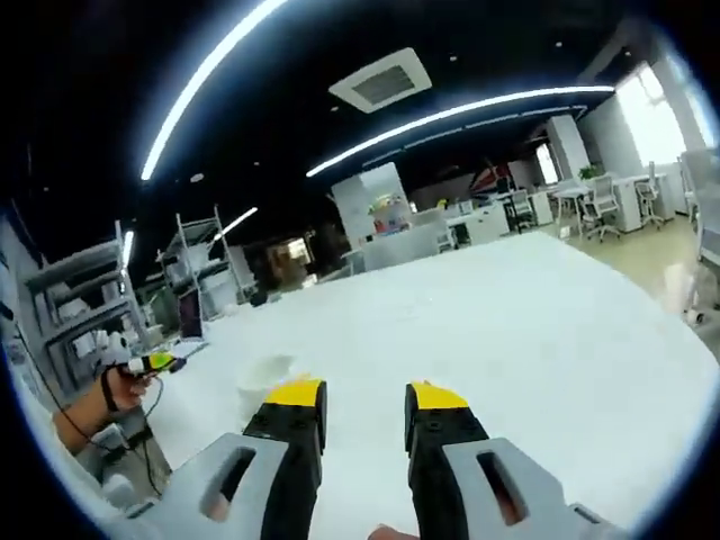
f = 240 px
the spot at pixel <226, 351> range from camera (millimeters): 674
which farther the spot at pixel <331, 188> vs the spot at pixel <204, 179>: spot at pixel <331, 188>
distance camera to the spot at pixel <406, 159> (millimeters): 5121
distance from camera to the spot at pixel <541, 356> (millimeters): 226
the spot at pixel <401, 284> z-depth (millimeters): 815
Distance (the spot at pixel <204, 179>, the spot at pixel <226, 351>) (millimeters): 3374
viewer distance to the spot at pixel <187, 362> (millimeters): 657
